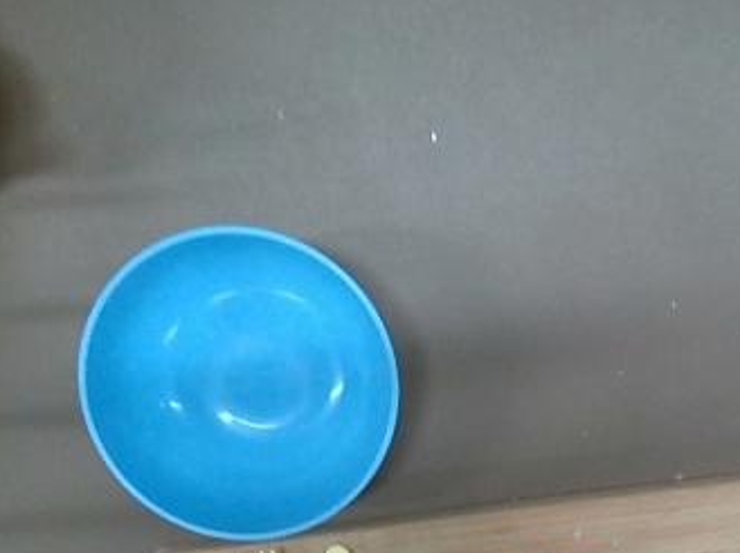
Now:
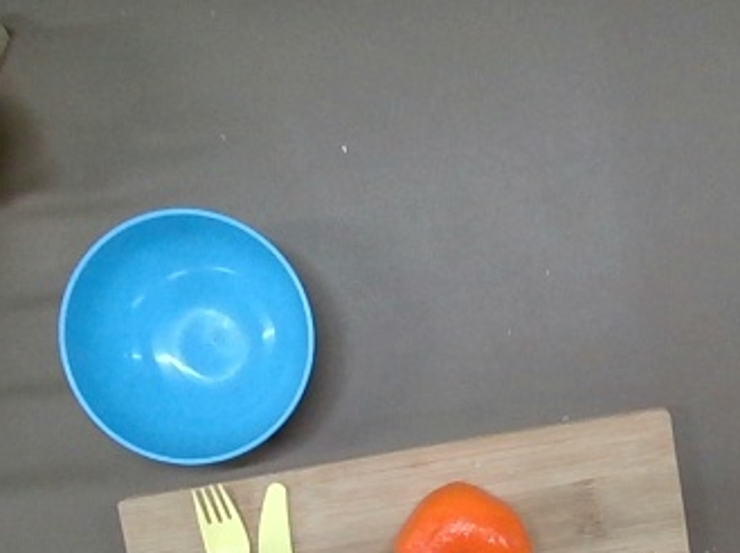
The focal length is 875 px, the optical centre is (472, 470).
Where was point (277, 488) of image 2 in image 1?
[339, 552]
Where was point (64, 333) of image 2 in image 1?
[84, 374]
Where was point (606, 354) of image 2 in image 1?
[734, 403]
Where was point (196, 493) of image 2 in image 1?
out of view
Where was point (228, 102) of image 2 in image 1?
[287, 67]
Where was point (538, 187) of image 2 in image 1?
[673, 197]
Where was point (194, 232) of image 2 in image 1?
[248, 251]
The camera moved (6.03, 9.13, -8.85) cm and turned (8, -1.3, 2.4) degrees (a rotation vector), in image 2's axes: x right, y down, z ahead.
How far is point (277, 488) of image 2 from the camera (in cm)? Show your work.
In image 1: (339, 552)
Lens distortion: small
Corrected for the turn = (339, 552) rotated by (-8, 1.3, -2.4) degrees = (363, 682)
Shift in y = 682 - 488 = 194 px
Pixels from centre = 682 - 470 = 212 px
Depth = (focal length × move down - pixels from centre × move ahead) / shift = (875 × 9.13 - 212 × (-8.85)) / 194 = (7988.75 - (-1876.2)) / 194 = 9864.95 / 194 = 50.9 cm
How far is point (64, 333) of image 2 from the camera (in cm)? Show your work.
In image 1: (84, 374)
Lens distortion: small
Corrected for the turn = (84, 374) rotated by (-8, 1.3, -2.4) degrees = (108, 513)
Shift in y = 513 - 333 = 180 px
Pixels from centre = 513 - 470 = 43 px
Depth = (focal length × move down - pixels from centre × move ahead) / shift = (875 × 9.13 - 43 × (-8.85)) / 180 = (7988.75 - (-380.55)) / 180 = 8369.3 / 180 = 46.5 cm
